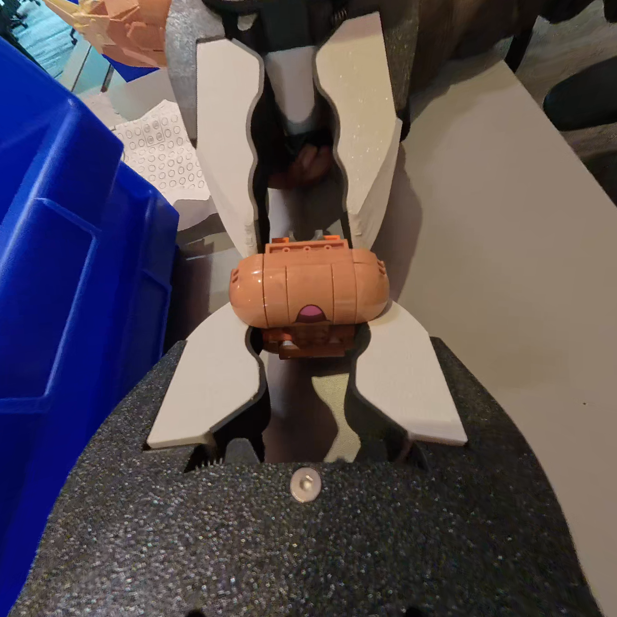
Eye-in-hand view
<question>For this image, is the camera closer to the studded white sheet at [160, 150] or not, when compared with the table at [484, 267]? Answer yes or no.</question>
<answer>no</answer>
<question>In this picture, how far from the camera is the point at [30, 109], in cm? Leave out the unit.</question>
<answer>12.4</answer>
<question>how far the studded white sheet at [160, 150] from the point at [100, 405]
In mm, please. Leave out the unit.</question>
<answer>204</answer>
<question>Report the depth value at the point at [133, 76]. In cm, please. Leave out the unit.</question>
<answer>51.7</answer>
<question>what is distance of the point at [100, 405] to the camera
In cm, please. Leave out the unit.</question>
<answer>11.5</answer>
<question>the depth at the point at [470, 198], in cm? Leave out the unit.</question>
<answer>17.0</answer>
